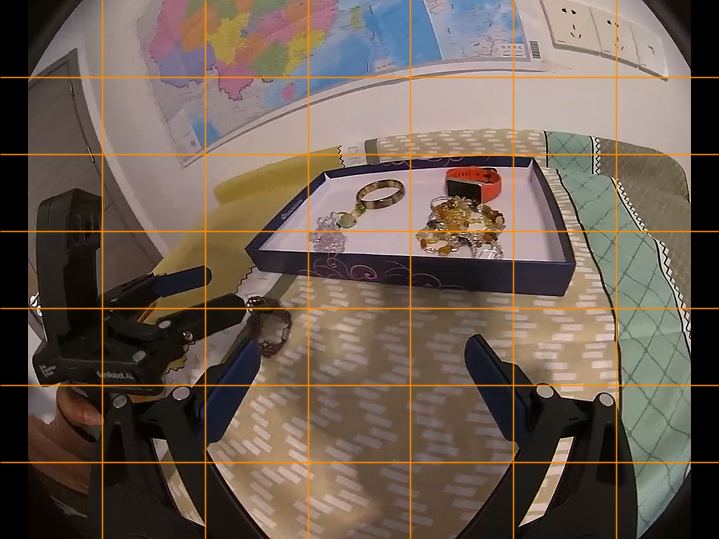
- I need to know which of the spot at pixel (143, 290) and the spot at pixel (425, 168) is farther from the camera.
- The spot at pixel (425, 168)
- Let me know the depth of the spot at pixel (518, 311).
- 14.5 cm
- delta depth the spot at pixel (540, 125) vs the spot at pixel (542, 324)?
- 13.7 cm
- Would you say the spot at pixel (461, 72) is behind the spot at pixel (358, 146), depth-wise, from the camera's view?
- No
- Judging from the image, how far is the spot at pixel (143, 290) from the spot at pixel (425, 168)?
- 33.6 cm
